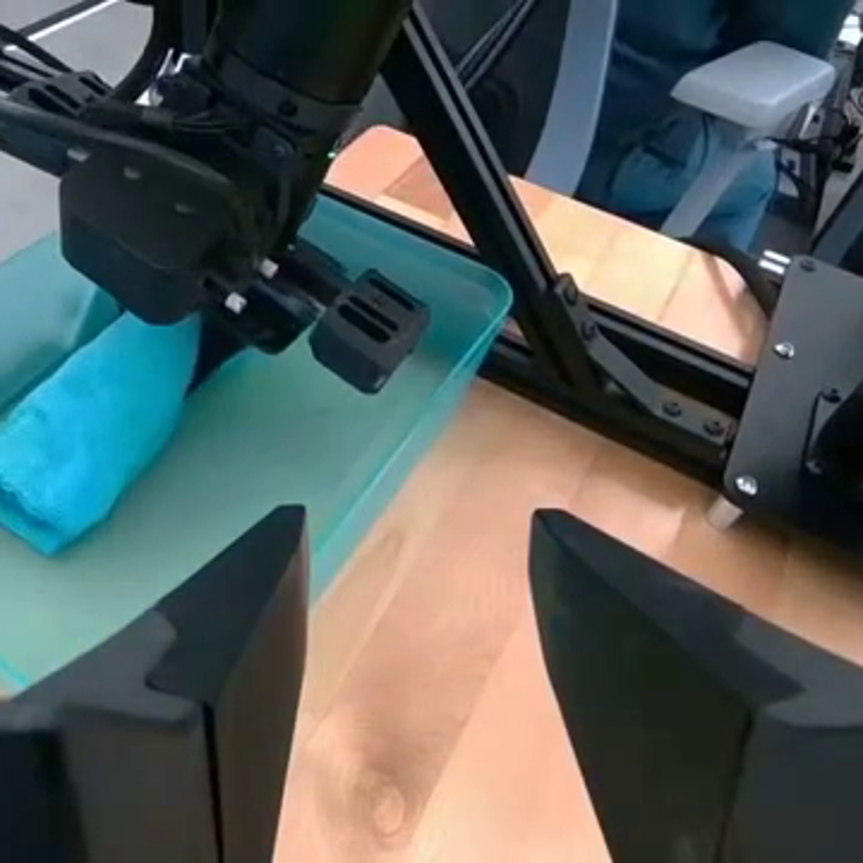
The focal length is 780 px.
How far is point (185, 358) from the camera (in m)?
0.350
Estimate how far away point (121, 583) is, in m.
0.312
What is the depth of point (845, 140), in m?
1.741
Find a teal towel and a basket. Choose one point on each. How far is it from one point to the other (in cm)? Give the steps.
Teal towel: pixel (87, 420), depth ≈ 31.0 cm
Basket: pixel (264, 451), depth ≈ 36.5 cm
Offset across the image ≈ 6.7 cm
Depth offset = 36.5 − 31.0 = 5.5 cm
Distance = √(offset across the image² + depth offset²) = √(6.7² + 5.5²) = 8.7 cm
